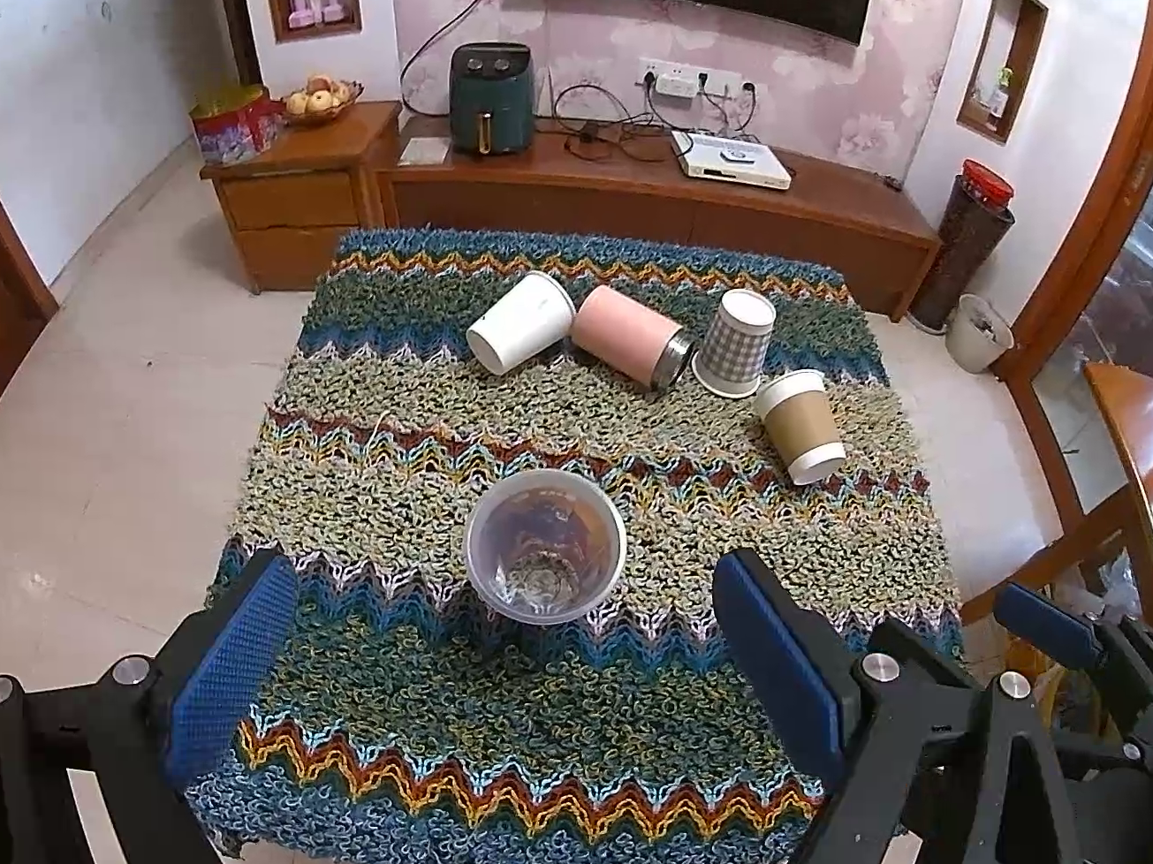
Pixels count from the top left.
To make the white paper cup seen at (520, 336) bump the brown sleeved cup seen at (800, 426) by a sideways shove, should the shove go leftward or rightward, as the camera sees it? rightward
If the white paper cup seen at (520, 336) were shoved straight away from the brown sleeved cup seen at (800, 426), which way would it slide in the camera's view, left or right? left
